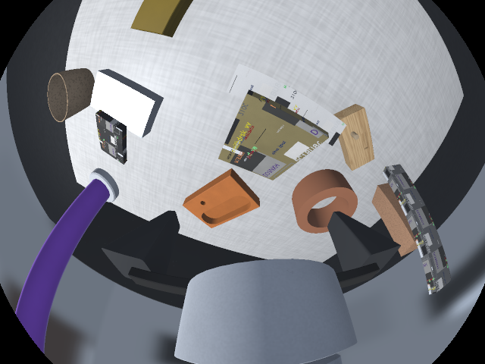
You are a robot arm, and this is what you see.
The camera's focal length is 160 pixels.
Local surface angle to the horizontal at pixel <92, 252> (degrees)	90
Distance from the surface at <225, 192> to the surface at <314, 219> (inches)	7
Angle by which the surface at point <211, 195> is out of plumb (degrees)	90
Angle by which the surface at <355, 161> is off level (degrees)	1
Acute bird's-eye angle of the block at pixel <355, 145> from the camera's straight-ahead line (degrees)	38
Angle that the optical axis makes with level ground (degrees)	53
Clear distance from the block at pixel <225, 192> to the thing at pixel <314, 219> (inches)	2
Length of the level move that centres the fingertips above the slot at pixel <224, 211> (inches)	6
